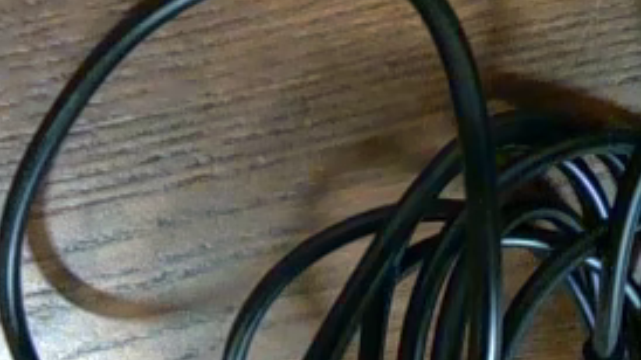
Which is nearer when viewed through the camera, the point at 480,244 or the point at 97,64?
the point at 480,244

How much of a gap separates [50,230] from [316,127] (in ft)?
0.155

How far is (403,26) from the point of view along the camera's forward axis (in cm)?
11.0

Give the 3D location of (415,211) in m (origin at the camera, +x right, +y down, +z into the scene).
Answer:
(0.014, 0.005, 0.112)

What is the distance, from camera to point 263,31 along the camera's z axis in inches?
4.44

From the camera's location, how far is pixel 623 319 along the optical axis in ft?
0.382

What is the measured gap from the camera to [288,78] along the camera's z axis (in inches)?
4.54

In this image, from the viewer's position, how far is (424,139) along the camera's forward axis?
0.382 feet

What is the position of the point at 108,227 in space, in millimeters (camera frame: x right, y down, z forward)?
(-33, 8, 130)

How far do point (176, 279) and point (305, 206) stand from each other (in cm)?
2.6

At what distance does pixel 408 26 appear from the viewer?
110mm

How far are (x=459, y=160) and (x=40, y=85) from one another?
6.2 cm

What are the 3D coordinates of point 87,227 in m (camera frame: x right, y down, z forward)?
(-0.036, 0.008, 0.130)

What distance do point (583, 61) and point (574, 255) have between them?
0.095 feet

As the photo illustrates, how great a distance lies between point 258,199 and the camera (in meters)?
0.125

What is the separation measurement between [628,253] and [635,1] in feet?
0.119

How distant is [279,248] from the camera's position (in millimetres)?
128

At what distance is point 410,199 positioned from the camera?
0.112 meters

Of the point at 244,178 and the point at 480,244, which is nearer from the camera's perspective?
the point at 480,244

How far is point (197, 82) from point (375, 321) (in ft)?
0.149

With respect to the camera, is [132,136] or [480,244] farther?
[132,136]
